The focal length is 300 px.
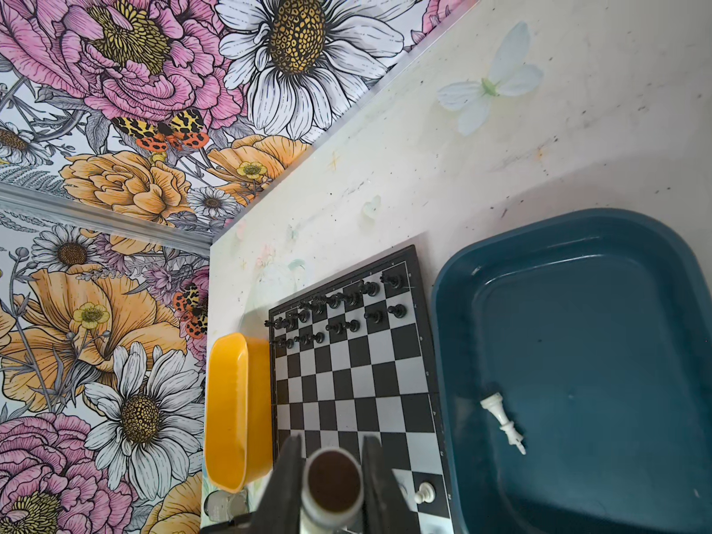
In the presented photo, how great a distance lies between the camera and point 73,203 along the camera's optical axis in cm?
66.7

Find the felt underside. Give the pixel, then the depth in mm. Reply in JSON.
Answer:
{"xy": [332, 481], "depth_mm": 69}

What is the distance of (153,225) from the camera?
795mm

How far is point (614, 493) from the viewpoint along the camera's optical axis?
233mm

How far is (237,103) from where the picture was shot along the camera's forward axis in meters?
0.511

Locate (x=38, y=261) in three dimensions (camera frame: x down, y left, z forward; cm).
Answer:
(-1.3, 70.9, 60.9)

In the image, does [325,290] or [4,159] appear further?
[4,159]

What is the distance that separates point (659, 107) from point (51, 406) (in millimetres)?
1000

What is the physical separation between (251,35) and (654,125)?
461 mm

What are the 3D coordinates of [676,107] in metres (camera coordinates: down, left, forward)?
(-0.115, -0.247, 0.262)

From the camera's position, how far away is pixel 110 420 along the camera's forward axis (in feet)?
2.025

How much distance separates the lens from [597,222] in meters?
0.230

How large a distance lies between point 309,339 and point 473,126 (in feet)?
1.138

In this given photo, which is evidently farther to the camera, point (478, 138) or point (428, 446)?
point (478, 138)

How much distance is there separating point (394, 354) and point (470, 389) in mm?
93

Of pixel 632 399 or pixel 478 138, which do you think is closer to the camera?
pixel 632 399

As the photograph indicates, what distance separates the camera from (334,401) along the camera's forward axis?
40.6 cm

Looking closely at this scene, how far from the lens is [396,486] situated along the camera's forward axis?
0.220 feet
